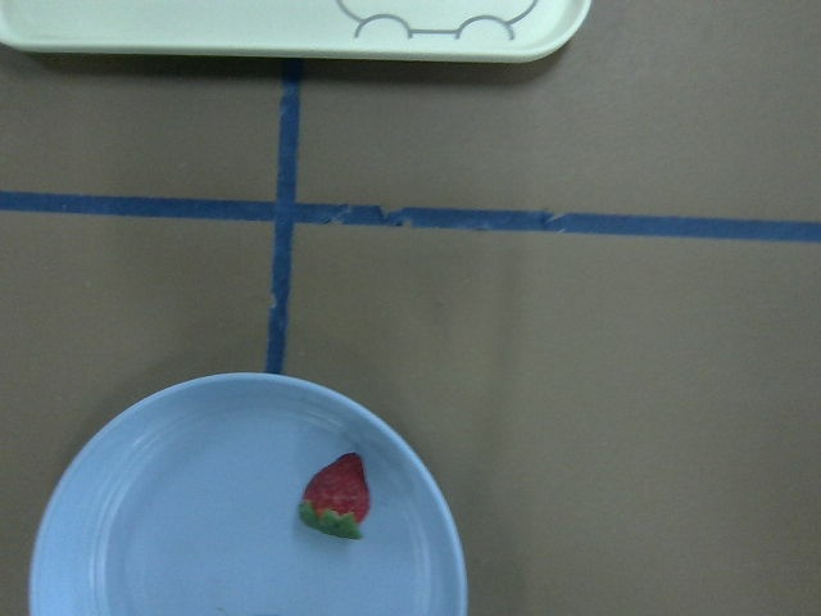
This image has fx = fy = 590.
Q1. right or left: where does the light-blue plate at [172, 519] have to go to get to the strawberry at [335, 506]?
A1. right

Q2. At a 0.066 m opening, is the strawberry at [335, 506] narrow enough for the gripper fingers?
A2. Yes

